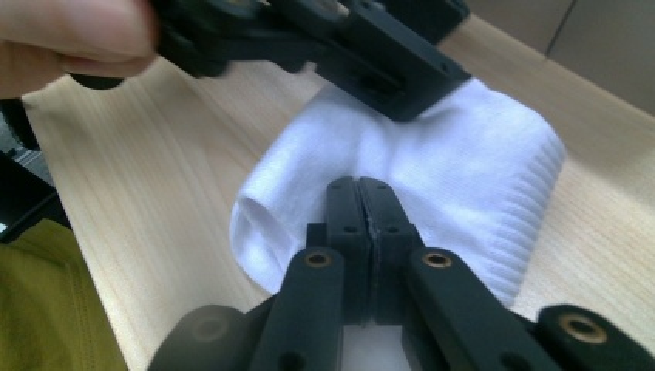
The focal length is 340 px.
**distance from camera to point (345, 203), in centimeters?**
8.4

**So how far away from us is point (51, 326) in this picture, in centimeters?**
18.5

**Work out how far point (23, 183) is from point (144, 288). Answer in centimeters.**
34.5

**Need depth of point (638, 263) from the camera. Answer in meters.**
0.106

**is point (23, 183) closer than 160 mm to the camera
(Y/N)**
N

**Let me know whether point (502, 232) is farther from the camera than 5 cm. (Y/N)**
Y

